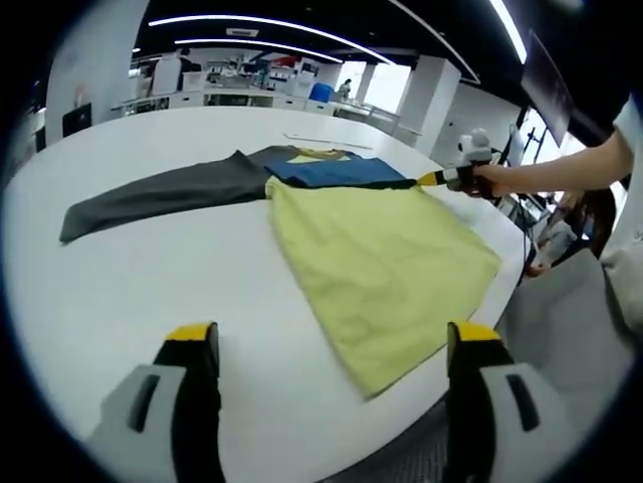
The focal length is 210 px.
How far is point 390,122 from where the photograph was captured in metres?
2.605

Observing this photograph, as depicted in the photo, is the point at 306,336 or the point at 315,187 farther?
the point at 315,187

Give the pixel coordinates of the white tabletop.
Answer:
[121, 292]

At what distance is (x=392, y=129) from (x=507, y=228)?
2.604 meters

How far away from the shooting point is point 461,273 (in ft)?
0.808

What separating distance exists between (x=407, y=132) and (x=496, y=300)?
4.216 metres

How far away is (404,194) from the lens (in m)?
0.396

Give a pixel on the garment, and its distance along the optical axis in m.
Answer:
(372, 252), 0.229 m

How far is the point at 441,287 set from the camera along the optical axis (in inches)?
8.46

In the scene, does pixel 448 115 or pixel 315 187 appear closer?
pixel 315 187

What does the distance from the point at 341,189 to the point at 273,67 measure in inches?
271.39

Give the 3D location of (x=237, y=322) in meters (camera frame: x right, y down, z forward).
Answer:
(-0.066, 0.062, 0.132)

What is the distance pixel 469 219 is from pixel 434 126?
15.025ft

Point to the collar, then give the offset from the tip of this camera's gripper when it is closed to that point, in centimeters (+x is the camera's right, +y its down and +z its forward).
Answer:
(319, 155), offset (-2.1, -22.3, 30.9)

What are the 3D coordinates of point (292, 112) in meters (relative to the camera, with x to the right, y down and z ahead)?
(-0.193, -0.628, 0.937)

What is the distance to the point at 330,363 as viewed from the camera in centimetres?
12.7

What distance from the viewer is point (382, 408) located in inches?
4.16

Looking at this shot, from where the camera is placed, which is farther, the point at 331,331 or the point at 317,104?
the point at 317,104

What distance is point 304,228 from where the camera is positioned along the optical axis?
22.5cm

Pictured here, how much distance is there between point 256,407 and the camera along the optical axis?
90mm
